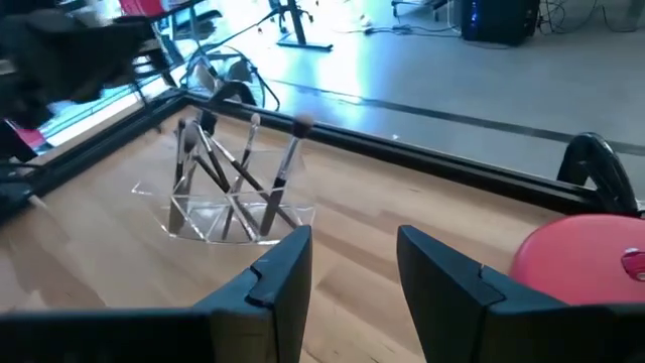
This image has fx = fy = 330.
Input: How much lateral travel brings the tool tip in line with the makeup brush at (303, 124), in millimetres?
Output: That's 35 millimetres left.
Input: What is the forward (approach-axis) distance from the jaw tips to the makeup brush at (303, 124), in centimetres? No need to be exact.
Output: 21 centimetres more.
